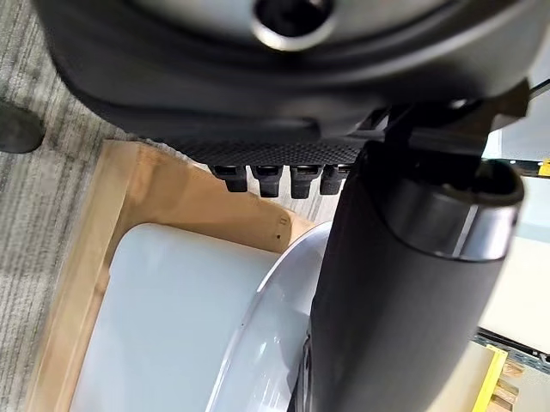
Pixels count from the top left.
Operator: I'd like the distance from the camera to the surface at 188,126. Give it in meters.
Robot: About 0.062 m.
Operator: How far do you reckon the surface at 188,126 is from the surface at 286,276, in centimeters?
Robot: About 9.8 cm.
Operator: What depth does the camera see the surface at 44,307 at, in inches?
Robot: About 16.2 in.
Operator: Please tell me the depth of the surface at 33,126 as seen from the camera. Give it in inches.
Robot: About 13.8 in.
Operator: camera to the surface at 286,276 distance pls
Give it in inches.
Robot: About 5.5 in.
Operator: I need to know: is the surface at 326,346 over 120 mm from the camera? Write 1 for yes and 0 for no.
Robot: 0
